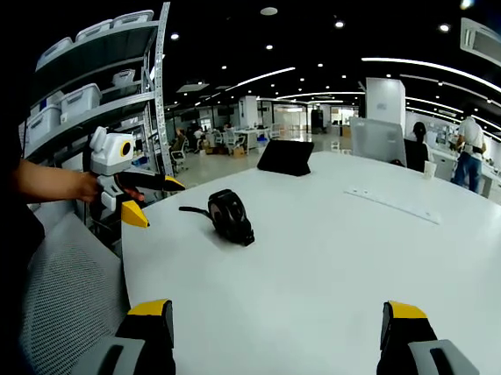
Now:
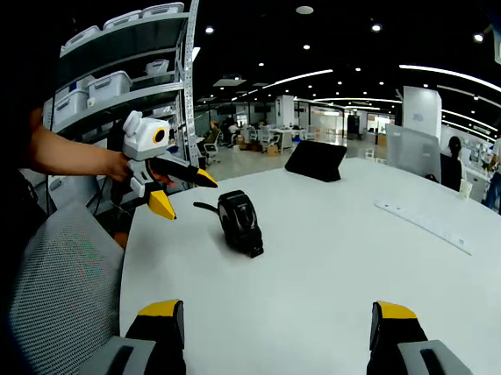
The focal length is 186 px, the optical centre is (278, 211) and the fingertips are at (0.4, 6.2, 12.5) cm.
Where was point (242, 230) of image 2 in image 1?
[234, 223]
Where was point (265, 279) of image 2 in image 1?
[256, 272]
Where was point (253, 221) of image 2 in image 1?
[242, 214]
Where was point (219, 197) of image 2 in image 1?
[210, 197]
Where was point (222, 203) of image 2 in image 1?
[213, 202]
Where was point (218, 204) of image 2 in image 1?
[209, 203]
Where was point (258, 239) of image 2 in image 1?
[248, 229]
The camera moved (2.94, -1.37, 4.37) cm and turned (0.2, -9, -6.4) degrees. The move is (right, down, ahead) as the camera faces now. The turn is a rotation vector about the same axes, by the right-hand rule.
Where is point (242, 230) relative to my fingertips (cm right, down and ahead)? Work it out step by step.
In image 1: (234, 223)
Lens distortion: small
With the camera's turn undone = (234, 223) rotated by (-0.2, 9, 6.4) degrees = (263, 220)
Parallax in x = 263 − 242 = 21 px
Pixels from centre = 263 − 278 = -15 px
Depth = (focal length × move right − pixels from centre × move ahead) ÷ parallax = (186 × 2.94 − (-15) × 4.37) ÷ 21 = (546.84 − (-65.55)) ÷ 21 = 612.39 ÷ 21 = 29.2 cm
Right of the camera ≈ -5.8 cm
Down from the camera ≈ 3.1 cm
Offset = (right, down, depth) − fingertips = (-5.8, 3.1, 29.2) − (0.4, 6.2, 12.5) = (-6.2, -3.1, 16.7) cm
Would closing now pinch that exact spot? no
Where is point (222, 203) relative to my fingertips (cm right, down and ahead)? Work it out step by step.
In image 1: (213, 202)
Lens distortion: too large to triangulate
Depth by eye ≈ 31.2 cm
Right of the camera ≈ -9.8 cm
Down from the camera ≈ -1.3 cm
Offset = (right, down, depth) − fingertips = (-9.8, -1.3, 31.2) − (0.4, 6.2, 12.5) = (-10.2, -7.5, 18.7) cm
Would closing now pinch that exact spot? no
